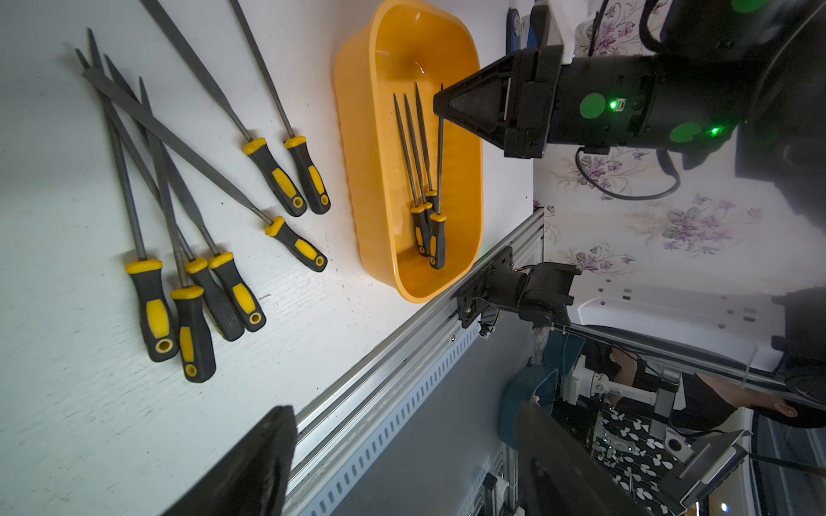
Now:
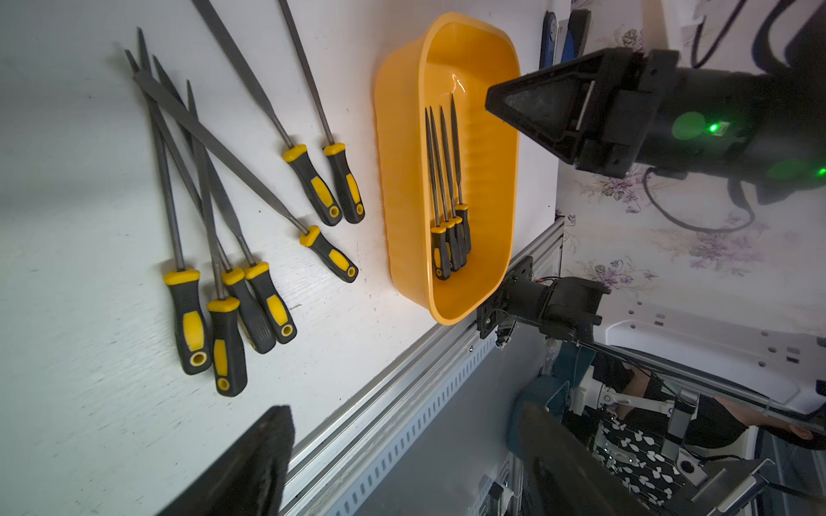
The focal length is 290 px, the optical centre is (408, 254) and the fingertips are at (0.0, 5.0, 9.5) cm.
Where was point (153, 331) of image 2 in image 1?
[118, 321]
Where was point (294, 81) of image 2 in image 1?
[251, 78]
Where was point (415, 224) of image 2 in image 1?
[379, 209]
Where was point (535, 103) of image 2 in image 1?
[473, 102]
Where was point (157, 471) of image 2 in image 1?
[129, 459]
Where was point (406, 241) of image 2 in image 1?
[371, 223]
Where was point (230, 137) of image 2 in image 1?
[187, 131]
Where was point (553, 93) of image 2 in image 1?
[485, 92]
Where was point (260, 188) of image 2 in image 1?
[220, 181]
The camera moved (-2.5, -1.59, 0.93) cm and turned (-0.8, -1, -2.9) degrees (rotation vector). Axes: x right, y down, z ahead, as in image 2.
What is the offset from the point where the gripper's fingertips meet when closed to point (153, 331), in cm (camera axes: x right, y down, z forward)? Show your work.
Same point in image 1: (118, 321)
Lens distortion: small
Without the rotation = (118, 321) rotated by (0.8, 1, 2.9) degrees = (126, 301)
Parallax in y = 301 - 331 = -30 px
Pixels from centre = 301 - 254 = 47 px
Depth = (focal length * move down - pixels from centre * move ahead) / parallax = (290 * (-1.59) - 47 * 0.93) / (-30) = (-461.1 - 43.71) / (-30) = -504.81 / (-30) = 16.8 cm
Right of the camera ~ -14.8 cm
Down from the camera ~ 4.2 cm
Offset = (right, down, depth) - fingertips = (-14.8, 4.2, 16.8) - (0.0, 5.0, 9.5) = (-14.8, -0.8, 7.3) cm
Would the fingertips close on that exact spot? no
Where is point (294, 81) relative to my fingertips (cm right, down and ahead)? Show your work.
Same point in image 1: (251, 78)
Lens distortion: small
Without the rotation = (251, 78) rotated by (0.8, 1, 2.9) degrees = (265, 66)
Parallax in x = 265 - 294 = -29 px
Pixels from centre = 265 - 408 = -143 px
Depth = (focal length * move right - pixels from centre * move ahead) / parallax = (290 * (-2.5) - (-143) * 0.93) / (-29) = (-725 - (-132.99)) / (-29) = -592.01 / (-29) = 20.4 cm
Right of the camera ~ -8.0 cm
Down from the camera ~ -11.4 cm
Offset = (right, down, depth) - fingertips = (-8.0, -11.4, 20.4) - (0.0, 5.0, 9.5) = (-8.0, -16.4, 10.9) cm
Would the fingertips close on that exact spot? no
